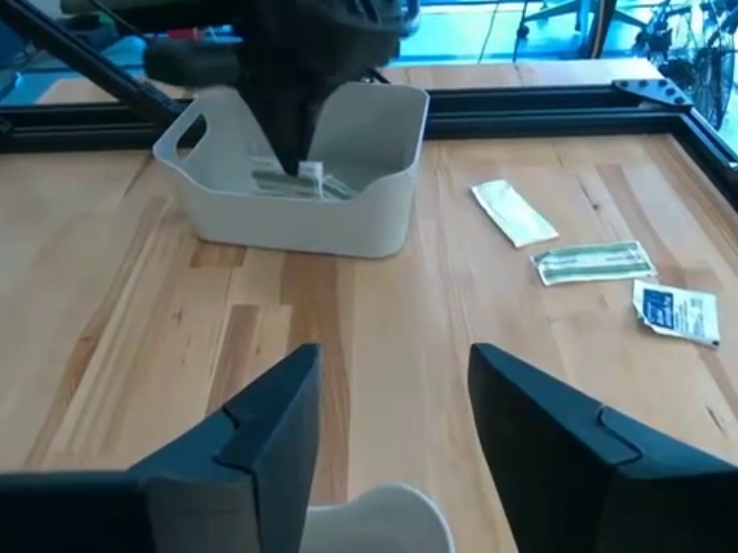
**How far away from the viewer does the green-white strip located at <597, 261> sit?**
38.3 centimetres

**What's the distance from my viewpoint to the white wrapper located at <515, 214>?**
42.6 centimetres

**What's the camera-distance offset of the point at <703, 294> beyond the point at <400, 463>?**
8.1 centimetres

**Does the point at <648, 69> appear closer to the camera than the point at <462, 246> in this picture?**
No

